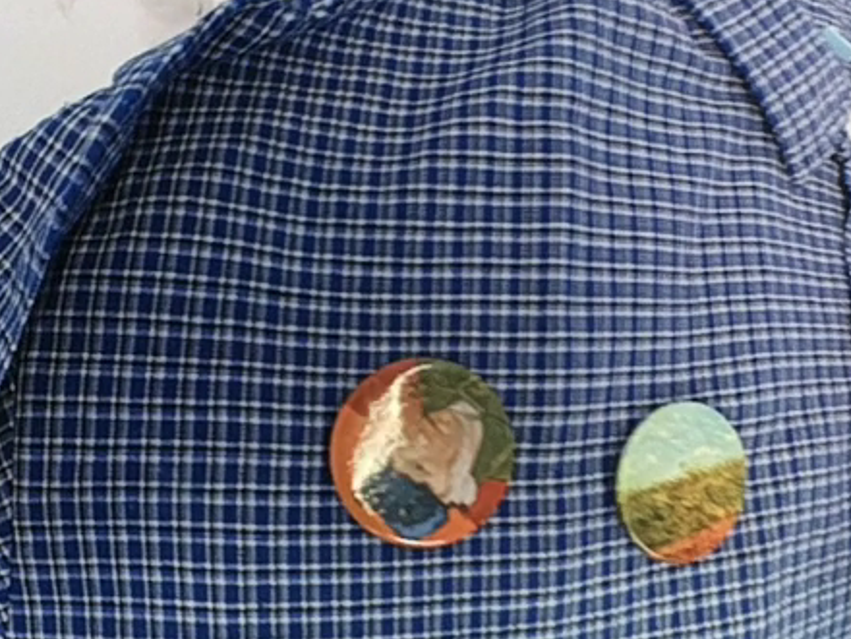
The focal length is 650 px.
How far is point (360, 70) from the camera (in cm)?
15.8
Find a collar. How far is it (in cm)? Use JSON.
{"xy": [745, 6], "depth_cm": 17.5}
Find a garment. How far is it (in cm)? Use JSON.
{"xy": [567, 181], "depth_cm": 16.2}
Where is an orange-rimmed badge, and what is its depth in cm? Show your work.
Location: (422, 442)
Endpoints: (422, 361), (422, 547)
Apparent size = 547 - 361 = 186 px
Real size ≈ 4.3 cm
Depth = focal length · real size / apparent size = 650 · 4.3 / 186 = 15.0 cm
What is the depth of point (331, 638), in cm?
14.2
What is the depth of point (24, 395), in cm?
12.7
